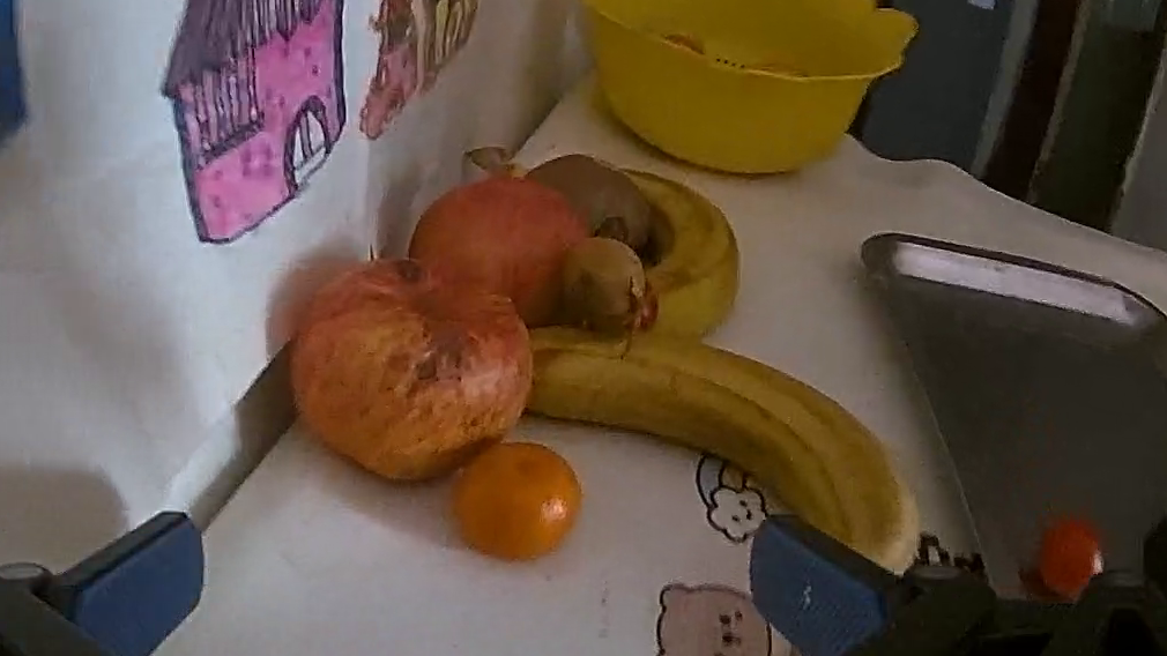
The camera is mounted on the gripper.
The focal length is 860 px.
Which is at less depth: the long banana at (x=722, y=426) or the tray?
Closer: the long banana
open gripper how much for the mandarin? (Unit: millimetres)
About 35 mm.
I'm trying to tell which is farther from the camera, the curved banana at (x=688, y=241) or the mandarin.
The curved banana is the more distant one.
